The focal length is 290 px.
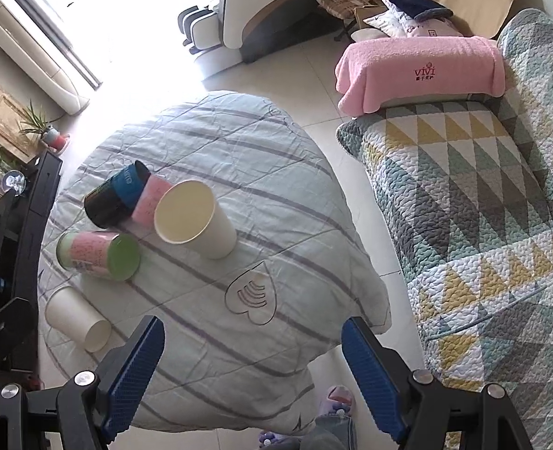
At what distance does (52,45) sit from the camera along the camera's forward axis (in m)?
1.540

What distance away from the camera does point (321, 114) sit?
54.27 inches

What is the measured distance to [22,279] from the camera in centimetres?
116.8

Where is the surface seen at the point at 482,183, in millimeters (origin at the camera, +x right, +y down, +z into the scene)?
(599, -133, 663)

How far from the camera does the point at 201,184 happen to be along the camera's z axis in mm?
287

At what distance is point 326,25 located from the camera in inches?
64.43

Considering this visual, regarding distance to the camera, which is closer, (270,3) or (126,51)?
(270,3)

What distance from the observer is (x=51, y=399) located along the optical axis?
55 mm

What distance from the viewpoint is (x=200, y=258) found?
0.349 meters

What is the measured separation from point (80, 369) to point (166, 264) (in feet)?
0.727

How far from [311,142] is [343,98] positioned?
50.2 cm

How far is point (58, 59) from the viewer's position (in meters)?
1.644

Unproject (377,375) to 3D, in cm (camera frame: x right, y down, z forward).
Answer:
(3.5, 4.8, 8.1)

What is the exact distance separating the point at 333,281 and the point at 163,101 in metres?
1.892

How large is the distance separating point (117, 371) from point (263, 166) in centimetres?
34.3

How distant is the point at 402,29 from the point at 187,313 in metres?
1.283

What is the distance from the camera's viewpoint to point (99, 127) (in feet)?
6.024

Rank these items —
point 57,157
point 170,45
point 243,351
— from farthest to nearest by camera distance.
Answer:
point 170,45
point 57,157
point 243,351

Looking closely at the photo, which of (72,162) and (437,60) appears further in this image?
(72,162)

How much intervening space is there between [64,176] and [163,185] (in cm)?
199.3

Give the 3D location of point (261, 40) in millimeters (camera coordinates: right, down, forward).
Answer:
(-72, -1195, 1566)

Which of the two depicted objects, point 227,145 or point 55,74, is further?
point 55,74

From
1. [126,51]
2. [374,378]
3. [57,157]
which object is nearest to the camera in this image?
[374,378]
